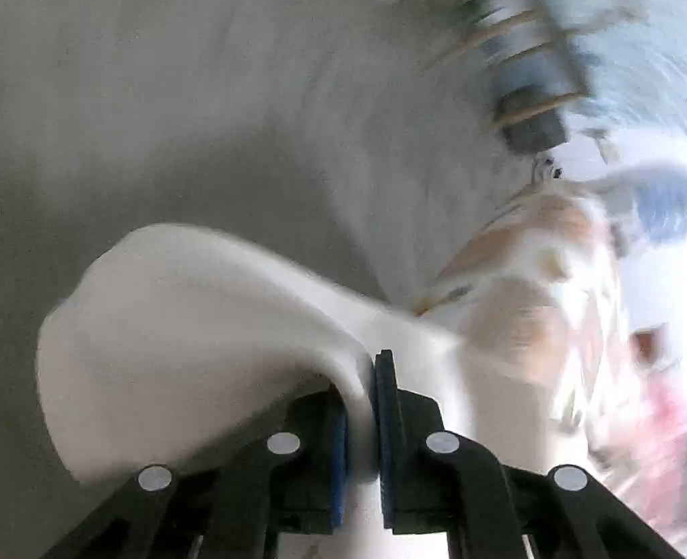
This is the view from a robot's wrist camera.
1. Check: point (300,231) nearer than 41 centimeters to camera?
nope
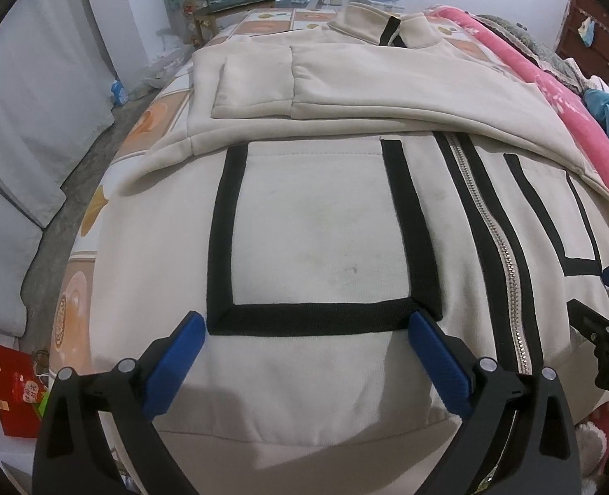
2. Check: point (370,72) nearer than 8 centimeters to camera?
nope
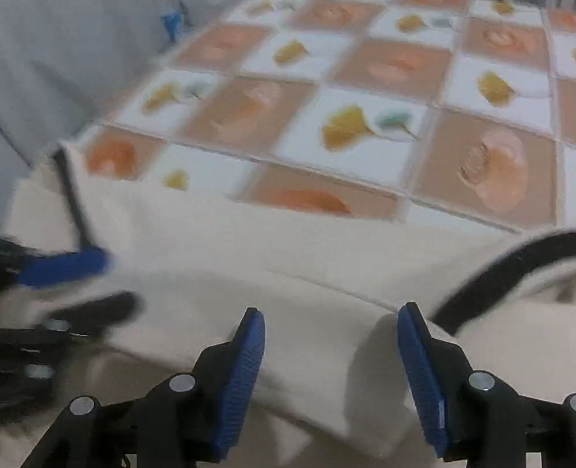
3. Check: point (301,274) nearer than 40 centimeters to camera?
yep
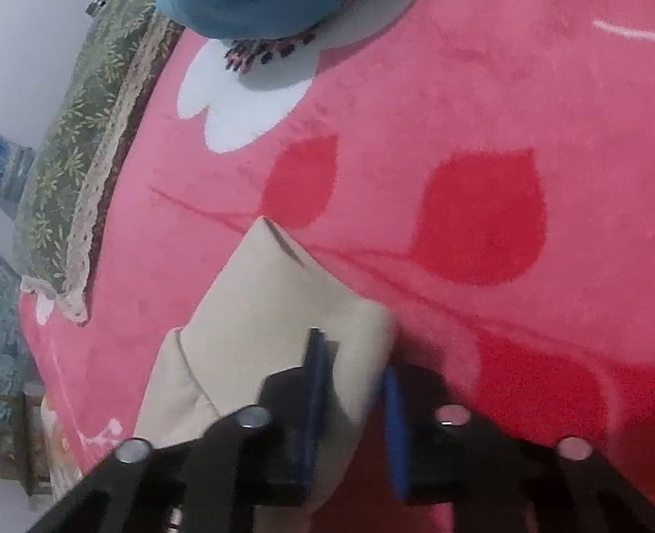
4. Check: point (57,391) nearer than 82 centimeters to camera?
yep
